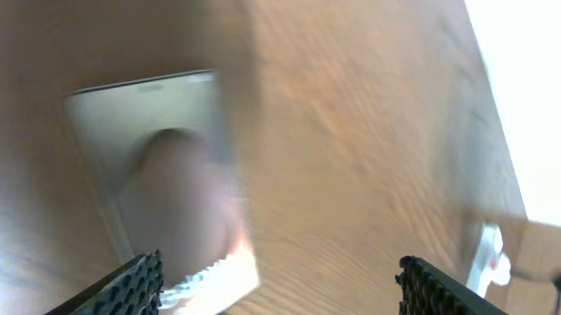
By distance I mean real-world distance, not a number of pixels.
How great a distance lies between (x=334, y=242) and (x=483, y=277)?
482 millimetres

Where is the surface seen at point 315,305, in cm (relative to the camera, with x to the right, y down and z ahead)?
(3.5, 14.6, 30.1)

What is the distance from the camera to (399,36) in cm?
35.0

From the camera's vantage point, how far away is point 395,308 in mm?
417

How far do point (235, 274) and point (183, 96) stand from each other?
129 mm

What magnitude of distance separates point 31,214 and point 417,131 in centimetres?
39.6

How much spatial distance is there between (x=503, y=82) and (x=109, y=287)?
2.288 feet

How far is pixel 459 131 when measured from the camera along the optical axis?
1.648 feet

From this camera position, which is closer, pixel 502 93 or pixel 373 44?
pixel 373 44

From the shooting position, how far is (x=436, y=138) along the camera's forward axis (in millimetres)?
443

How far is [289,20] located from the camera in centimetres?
24.3

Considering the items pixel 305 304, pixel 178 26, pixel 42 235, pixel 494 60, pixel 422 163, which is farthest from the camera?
pixel 494 60

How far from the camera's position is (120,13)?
16.7 centimetres

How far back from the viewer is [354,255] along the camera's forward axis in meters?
0.34

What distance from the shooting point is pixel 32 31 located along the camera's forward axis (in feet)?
0.48

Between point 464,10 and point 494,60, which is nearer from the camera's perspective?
point 464,10

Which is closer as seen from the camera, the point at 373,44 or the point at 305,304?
the point at 305,304

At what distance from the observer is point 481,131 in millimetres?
576

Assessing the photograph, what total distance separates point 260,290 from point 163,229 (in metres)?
0.10

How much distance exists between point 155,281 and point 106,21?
14.0 cm

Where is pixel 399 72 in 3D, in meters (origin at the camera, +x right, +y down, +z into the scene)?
(0.140, -0.100, 0.359)

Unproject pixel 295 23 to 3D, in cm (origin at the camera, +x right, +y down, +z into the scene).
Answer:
(1.2, -10.6, 24.7)

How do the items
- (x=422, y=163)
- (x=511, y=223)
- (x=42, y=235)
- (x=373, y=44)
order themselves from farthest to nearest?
(x=511, y=223), (x=422, y=163), (x=373, y=44), (x=42, y=235)
